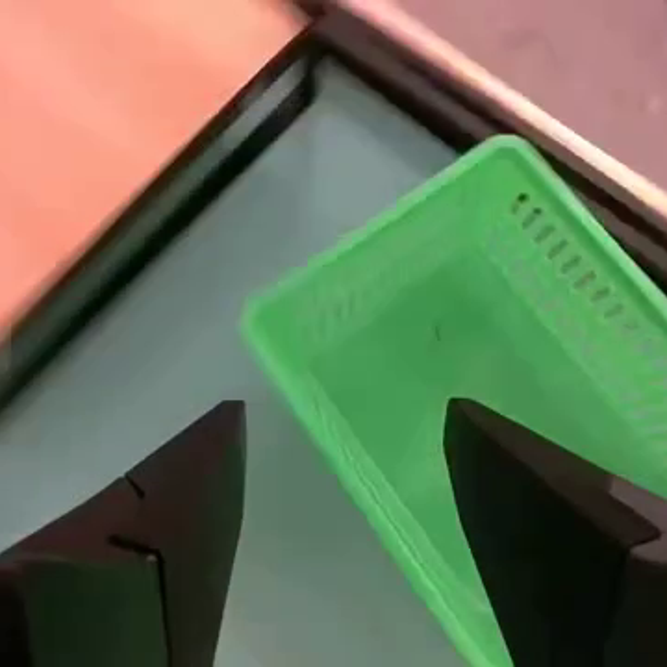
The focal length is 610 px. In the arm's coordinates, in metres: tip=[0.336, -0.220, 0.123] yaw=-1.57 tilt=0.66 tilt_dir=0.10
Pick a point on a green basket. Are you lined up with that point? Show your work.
Green basket: at (478, 299)
Spot straight below the gripper: (363, 472)
Gap right in the image ≈ 0.047 m
Gap up in the image ≈ 0.070 m
Image right, in the arm's axes = (cos(yaw), sin(yaw)) = (cos(-1.57), sin(-1.57)) = (0.001, -1.000)
Image up, in the arm's axes = (-sin(yaw), cos(yaw)) = (1.000, 0.001)
Move = gap right × image right + gap up × image up = 0.047 × (0.001, -1.000) + 0.070 × (1.000, 0.001) = (0.070, -0.047) m
New position = tip + move = (0.336, -0.220) + (0.070, -0.047) = (0.406, -0.267) m
Distance to move = √(0.070² + (-0.047)²) = 0.084 m
Lined up (within 0.02 m)? 0.084 ≥ 0.02, so no
